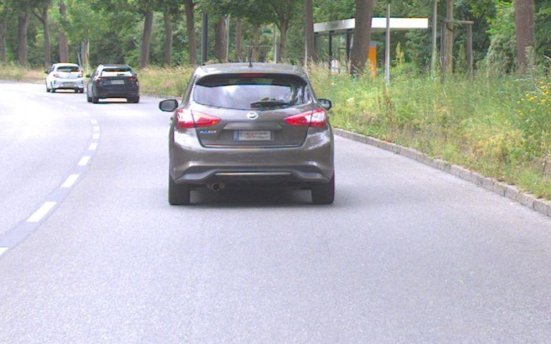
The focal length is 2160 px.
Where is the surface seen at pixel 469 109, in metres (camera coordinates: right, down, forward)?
(3.16, -1.00, 35.00)

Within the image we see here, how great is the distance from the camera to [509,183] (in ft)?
83.0

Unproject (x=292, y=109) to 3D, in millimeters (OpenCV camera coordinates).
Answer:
(170, -631, 21902)

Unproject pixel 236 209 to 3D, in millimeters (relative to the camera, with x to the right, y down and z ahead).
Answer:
(-424, 394, 23159)

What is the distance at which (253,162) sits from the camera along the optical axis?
2173cm

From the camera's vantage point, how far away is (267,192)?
22497 millimetres

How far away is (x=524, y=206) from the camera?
2317 cm

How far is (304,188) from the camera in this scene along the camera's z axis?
21840 mm

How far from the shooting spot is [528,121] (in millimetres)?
29990

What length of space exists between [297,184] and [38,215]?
268cm

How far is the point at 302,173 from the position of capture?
71.3ft

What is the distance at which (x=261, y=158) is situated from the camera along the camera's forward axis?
21714 millimetres

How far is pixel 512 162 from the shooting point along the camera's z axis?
2663 centimetres
